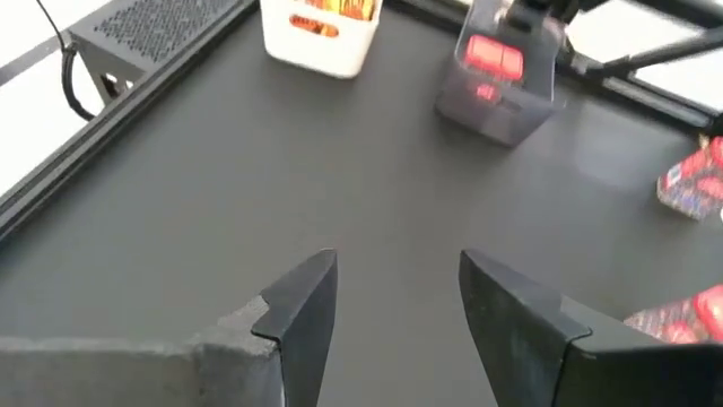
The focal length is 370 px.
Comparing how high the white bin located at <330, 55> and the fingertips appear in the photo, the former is higher.
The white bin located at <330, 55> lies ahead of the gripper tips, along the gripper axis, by 0.37 m.
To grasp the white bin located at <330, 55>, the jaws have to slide left.
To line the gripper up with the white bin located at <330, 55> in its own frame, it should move 0.05 m to the left and 0.08 m up.
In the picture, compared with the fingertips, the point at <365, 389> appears lower.
